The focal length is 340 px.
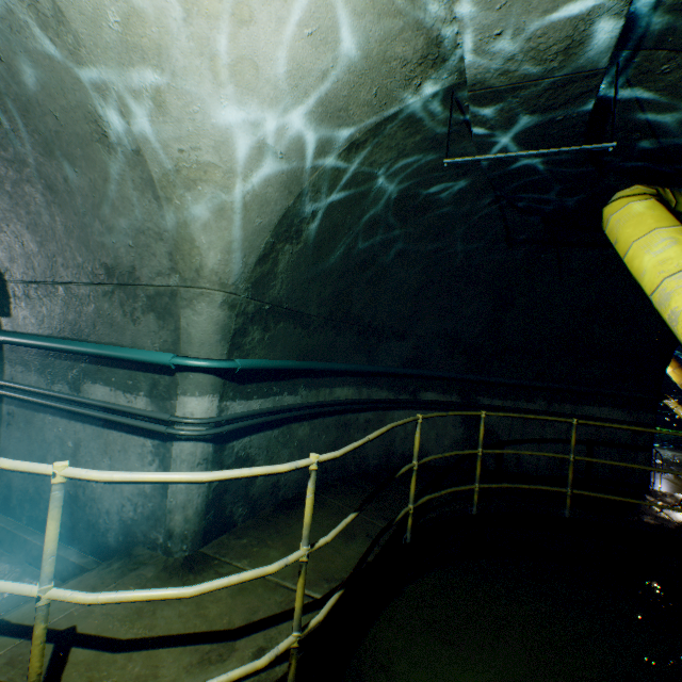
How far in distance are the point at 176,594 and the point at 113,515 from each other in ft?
7.07

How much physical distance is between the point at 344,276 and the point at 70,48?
2.92 metres

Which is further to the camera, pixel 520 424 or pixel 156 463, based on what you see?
pixel 520 424

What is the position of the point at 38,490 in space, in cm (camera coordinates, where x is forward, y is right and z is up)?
(350, -310, -154)

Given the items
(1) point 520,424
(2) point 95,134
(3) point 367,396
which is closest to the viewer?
(2) point 95,134

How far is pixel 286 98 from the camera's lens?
2219 millimetres

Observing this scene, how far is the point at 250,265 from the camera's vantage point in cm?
297

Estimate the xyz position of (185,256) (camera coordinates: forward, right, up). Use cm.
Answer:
(272, -124, 68)

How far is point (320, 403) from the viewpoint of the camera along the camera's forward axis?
4.42 m

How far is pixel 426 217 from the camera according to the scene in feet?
13.7

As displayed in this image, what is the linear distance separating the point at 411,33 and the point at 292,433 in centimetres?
377

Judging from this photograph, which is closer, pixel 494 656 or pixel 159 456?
pixel 159 456

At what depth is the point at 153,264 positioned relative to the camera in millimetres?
2865

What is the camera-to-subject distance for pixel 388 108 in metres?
2.55

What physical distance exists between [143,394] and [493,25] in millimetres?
3624

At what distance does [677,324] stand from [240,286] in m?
3.11

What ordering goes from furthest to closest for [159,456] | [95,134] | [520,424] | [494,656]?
1. [520,424]
2. [494,656]
3. [159,456]
4. [95,134]

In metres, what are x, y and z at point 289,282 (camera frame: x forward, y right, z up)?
(3.53, -0.54, 0.60)

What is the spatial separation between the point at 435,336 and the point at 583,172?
10.3ft

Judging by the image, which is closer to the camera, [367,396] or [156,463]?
[156,463]

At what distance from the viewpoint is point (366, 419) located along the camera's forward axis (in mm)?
5324

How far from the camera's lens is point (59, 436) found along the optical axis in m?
3.43

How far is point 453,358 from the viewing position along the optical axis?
6062 mm
